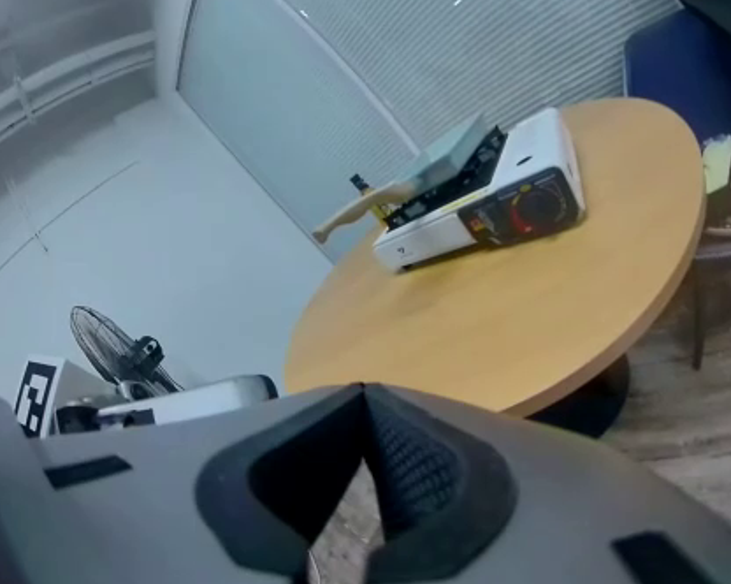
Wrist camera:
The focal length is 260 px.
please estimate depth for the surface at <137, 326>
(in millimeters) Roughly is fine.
It's about 1339 mm away.
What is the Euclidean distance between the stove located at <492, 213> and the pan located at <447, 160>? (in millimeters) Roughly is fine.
Approximately 100 mm.
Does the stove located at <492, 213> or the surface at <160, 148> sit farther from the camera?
The surface at <160, 148>, by depth.
